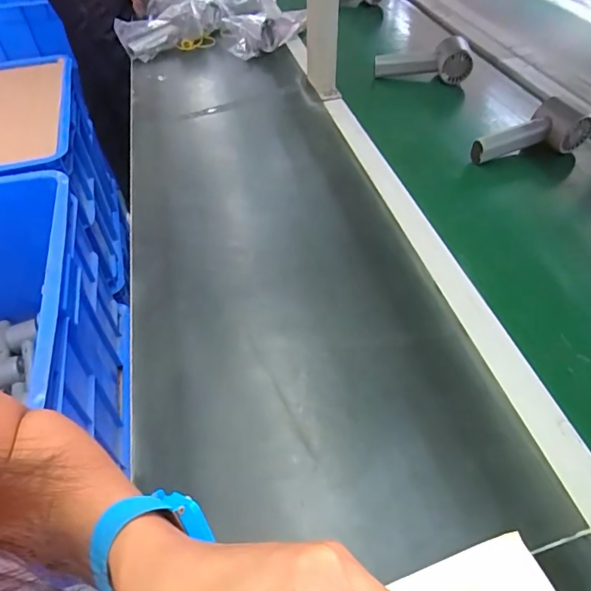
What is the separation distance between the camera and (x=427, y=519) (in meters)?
0.320

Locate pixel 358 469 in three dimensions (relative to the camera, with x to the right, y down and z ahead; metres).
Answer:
(0.049, 0.135, 0.348)

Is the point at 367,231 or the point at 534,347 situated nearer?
the point at 534,347

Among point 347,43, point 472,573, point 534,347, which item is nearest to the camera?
point 472,573

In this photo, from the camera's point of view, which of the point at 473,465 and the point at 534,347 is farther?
the point at 534,347

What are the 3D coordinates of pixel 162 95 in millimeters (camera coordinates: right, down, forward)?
(-241, -362, 808)

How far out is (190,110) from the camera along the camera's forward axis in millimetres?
772

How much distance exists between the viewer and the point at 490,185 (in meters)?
0.596

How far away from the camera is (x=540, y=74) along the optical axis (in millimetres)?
777

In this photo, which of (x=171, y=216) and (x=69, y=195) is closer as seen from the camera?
(x=171, y=216)

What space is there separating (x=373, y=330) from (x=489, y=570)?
20.0 centimetres

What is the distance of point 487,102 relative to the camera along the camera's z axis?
75.4 centimetres

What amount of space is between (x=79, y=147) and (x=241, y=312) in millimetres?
695

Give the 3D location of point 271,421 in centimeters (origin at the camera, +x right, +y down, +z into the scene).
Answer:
(-2.0, 10.4, 37.2)

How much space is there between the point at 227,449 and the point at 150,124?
58.1 cm

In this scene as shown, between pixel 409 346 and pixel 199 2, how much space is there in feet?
2.829

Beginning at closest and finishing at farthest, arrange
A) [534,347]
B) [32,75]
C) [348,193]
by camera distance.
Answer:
[534,347] < [348,193] < [32,75]

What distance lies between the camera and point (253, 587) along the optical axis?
156 mm

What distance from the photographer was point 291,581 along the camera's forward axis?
0.155m

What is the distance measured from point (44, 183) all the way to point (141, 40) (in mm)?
375

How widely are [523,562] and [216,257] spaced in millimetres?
393

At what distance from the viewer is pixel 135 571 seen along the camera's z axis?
183mm

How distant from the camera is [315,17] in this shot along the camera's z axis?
0.841 metres
